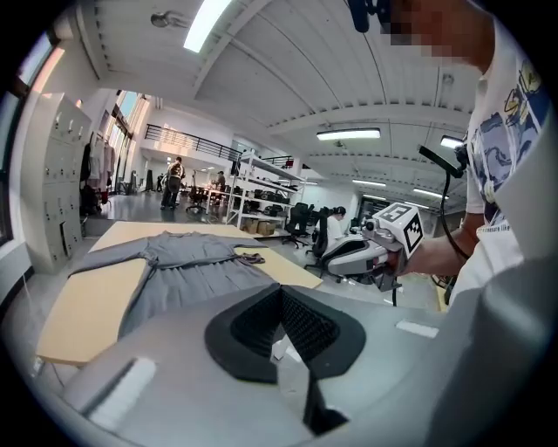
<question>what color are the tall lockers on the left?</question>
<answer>They're white or light grey.</answer>
<question>Quick check: how far is the dress located at (188, 266) from the point at (269, 105) in m? Just the number.</question>
<answer>2.92</answer>
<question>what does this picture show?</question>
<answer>A gripper camera's view of a grey garment laid out on a light wooden table in a big indoor workspace, with people around.</answer>
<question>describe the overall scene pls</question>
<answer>It's a fisheye view of a large, bright workshop or office with lockers, shelving and an upper level with a railing. A garment is spread out on a table in front of the gripper, and a person on the right is holding a device with a black-and-white marker on it. Other people are in the background.</answer>
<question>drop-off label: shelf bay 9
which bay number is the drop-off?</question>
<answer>Bay 9</answer>
